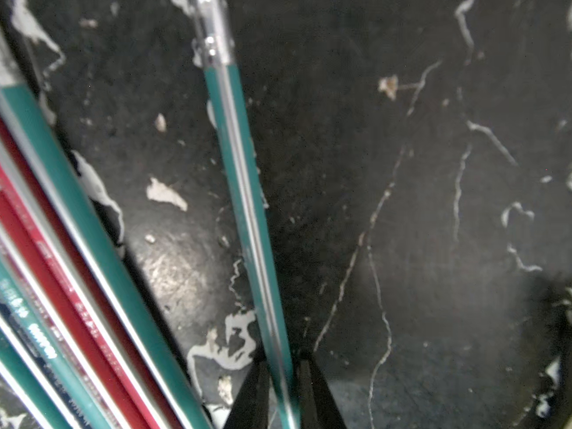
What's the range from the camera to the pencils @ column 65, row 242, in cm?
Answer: 7.6 cm
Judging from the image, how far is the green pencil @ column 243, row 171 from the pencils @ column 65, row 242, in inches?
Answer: 1.9 in
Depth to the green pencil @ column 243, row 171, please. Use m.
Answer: 0.071 m
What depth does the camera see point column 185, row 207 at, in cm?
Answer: 7.7 cm
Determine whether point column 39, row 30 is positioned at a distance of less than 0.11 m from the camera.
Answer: yes
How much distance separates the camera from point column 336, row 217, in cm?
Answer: 7.9 cm
